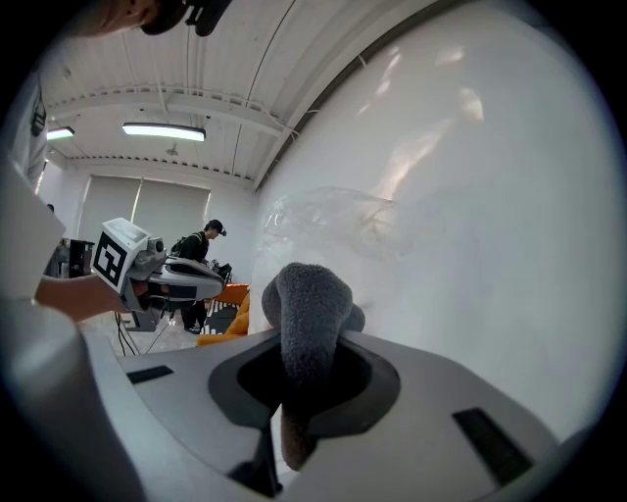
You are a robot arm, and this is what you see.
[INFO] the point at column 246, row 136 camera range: 68.8 inches
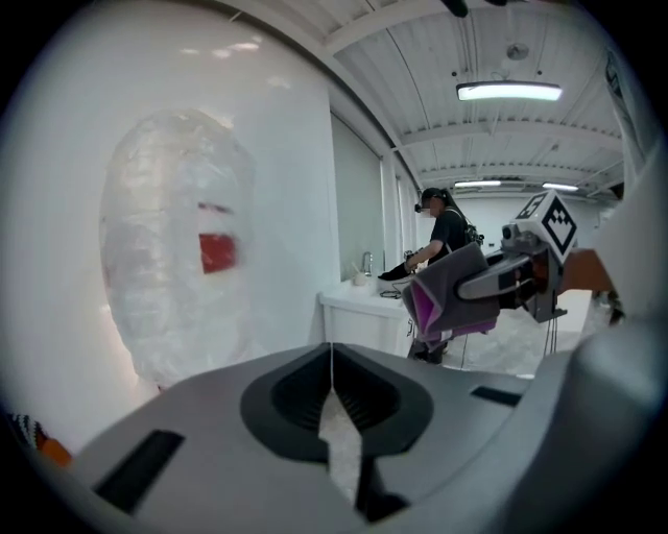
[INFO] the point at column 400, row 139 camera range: 82.4 inches
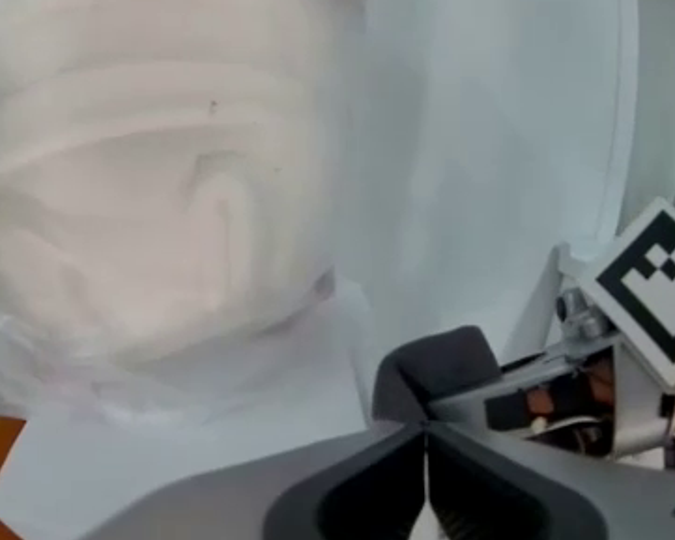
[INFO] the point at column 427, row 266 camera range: 21.5 inches
